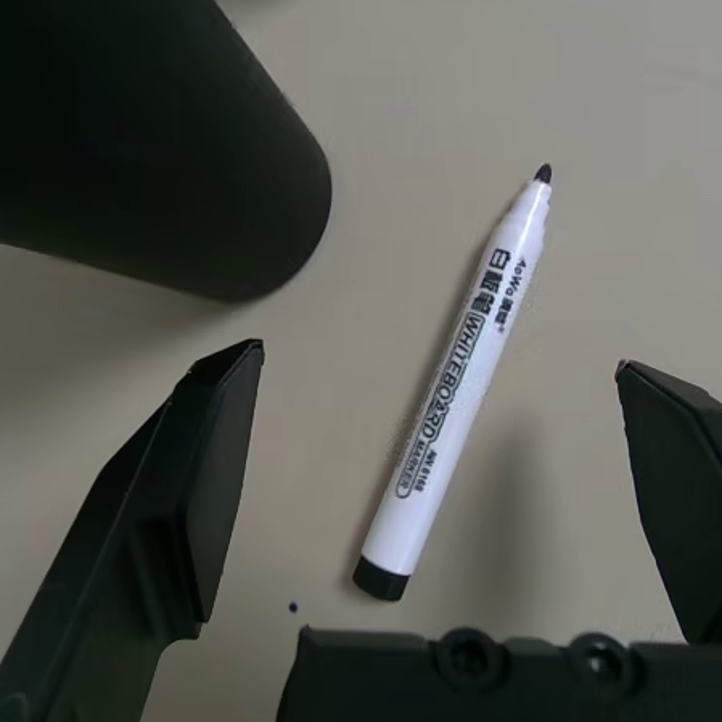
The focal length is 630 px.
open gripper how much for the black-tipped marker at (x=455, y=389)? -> 0.5 in
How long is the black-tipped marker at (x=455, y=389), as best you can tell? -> 4.7 in
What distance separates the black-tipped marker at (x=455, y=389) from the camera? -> 6.2 in
